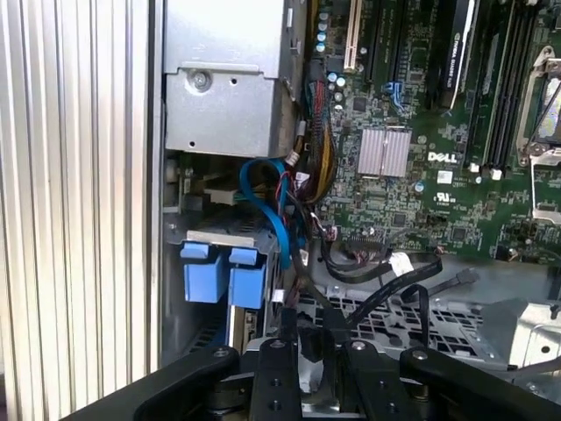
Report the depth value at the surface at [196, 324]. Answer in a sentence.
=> The range from the camera to the surface at [196, 324] is 12.1 inches.
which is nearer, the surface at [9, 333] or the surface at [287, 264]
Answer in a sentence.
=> From the camera's viewpoint, the closer of the surface at [9, 333] and the surface at [287, 264] is the surface at [287, 264].
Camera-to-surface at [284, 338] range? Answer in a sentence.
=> The image puts the surface at [284, 338] at a depth of 4.9 inches.
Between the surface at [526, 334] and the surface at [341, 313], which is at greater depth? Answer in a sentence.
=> Of the surface at [526, 334] and the surface at [341, 313], the more distant from the viewpoint is the surface at [526, 334].
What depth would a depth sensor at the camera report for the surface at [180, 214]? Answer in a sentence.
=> The camera is separated from the surface at [180, 214] by 9.3 inches.
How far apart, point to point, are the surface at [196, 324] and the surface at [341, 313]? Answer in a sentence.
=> The straight-line distance between the surface at [196, 324] and the surface at [341, 313] is 7.6 inches.
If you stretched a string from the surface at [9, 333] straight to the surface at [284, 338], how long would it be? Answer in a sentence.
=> The distance from the surface at [9, 333] to the surface at [284, 338] is 19.4 inches.
